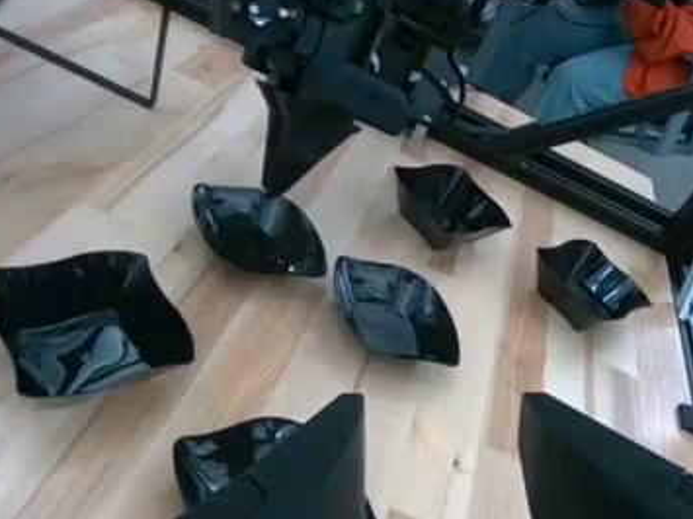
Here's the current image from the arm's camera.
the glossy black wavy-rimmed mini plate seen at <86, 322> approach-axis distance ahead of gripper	23.8 cm
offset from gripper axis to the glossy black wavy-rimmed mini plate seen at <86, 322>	left 18.2 cm, then down 7.0 cm
